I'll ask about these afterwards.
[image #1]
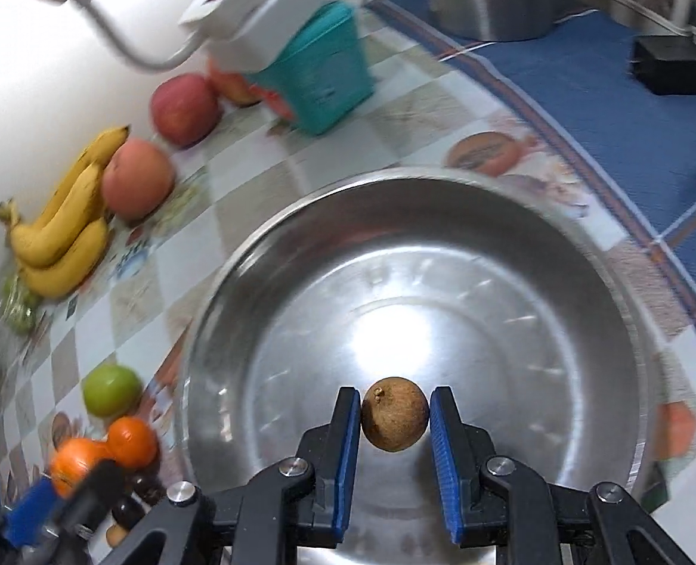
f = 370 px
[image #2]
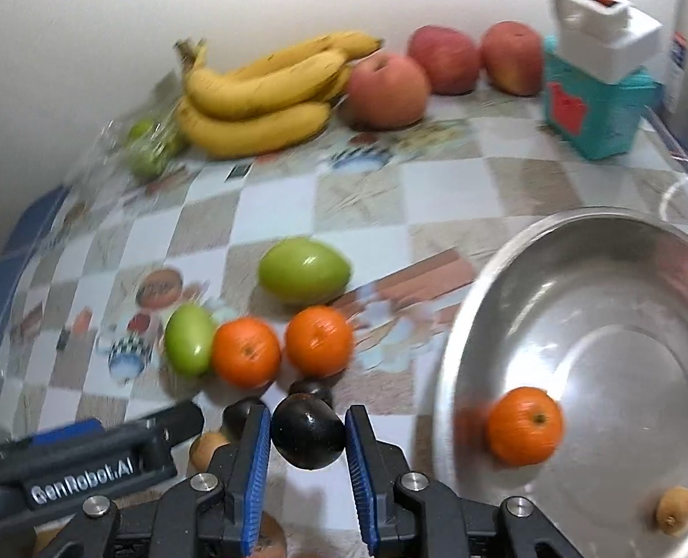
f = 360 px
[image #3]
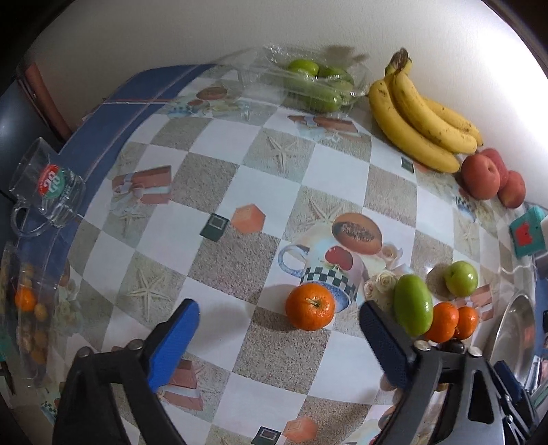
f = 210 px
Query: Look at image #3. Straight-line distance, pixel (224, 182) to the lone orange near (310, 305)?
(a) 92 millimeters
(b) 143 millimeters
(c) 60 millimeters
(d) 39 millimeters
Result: (b) 143 millimeters
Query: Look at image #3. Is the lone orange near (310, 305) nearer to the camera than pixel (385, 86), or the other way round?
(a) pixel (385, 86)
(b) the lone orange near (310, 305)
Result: (b) the lone orange near (310, 305)
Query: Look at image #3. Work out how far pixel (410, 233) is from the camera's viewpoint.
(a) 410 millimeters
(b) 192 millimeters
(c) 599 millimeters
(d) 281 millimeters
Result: (b) 192 millimeters
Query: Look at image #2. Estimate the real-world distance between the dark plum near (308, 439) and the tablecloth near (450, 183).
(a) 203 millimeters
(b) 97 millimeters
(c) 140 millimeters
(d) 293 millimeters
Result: (a) 203 millimeters
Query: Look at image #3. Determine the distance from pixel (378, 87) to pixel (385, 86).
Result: 11 millimeters.
